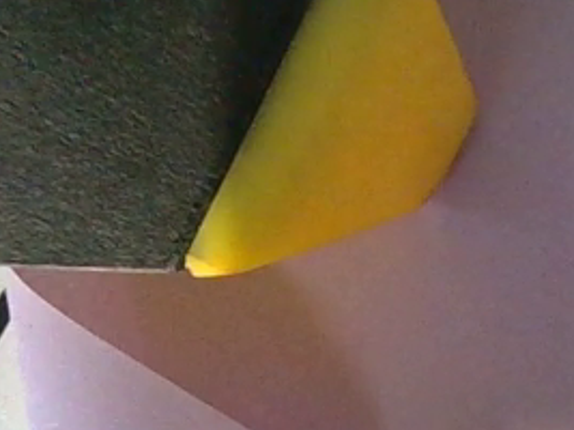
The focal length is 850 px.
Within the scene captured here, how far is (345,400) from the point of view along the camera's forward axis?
4.24 inches

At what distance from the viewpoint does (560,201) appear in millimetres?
99

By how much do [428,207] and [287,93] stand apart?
0.04m

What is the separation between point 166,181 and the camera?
0.07 metres

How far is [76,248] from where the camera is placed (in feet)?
0.24

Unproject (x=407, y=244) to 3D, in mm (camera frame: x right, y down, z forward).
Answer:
(15, 4, 107)

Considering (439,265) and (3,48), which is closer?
(3,48)

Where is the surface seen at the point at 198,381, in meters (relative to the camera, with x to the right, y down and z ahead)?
(-0.012, 0.023, 0.118)

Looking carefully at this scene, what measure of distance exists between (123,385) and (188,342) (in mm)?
13

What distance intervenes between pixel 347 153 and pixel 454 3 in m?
0.04

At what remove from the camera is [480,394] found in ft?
0.33

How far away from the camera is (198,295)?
120 mm

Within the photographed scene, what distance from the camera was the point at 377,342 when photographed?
10.7cm

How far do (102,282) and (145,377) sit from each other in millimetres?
16

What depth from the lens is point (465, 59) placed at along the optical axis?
10.7 cm

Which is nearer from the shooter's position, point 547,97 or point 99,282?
point 547,97

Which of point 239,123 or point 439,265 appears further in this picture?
point 439,265

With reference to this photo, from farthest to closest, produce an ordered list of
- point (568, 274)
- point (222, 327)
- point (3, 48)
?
point (222, 327)
point (568, 274)
point (3, 48)

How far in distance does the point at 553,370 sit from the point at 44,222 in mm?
59

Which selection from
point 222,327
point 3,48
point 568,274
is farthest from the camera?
point 222,327

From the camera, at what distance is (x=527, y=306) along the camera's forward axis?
0.323ft

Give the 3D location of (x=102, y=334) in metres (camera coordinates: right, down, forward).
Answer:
(-0.027, 0.018, 0.127)
